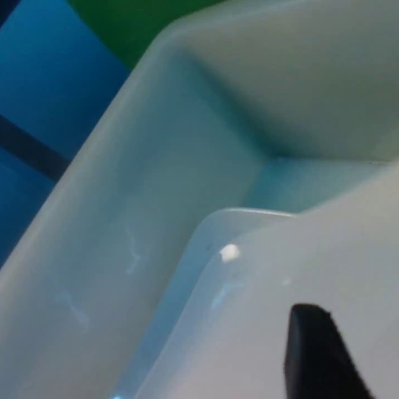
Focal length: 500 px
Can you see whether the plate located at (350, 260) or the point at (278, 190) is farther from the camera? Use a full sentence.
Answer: Of the pair the plate located at (350, 260) and the point at (278, 190), the one farther out is the point at (278, 190).
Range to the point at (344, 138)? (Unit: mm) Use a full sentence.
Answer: Seen from the camera, the point at (344, 138) lies at a depth of 347 millimetres.
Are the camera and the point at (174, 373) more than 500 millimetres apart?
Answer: no
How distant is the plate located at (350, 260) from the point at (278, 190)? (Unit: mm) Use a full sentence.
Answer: The point at (278, 190) and the plate located at (350, 260) are 121 millimetres apart.
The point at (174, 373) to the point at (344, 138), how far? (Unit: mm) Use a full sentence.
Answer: Measured in 3D, the distance from the point at (174, 373) to the point at (344, 138) is 201 millimetres.
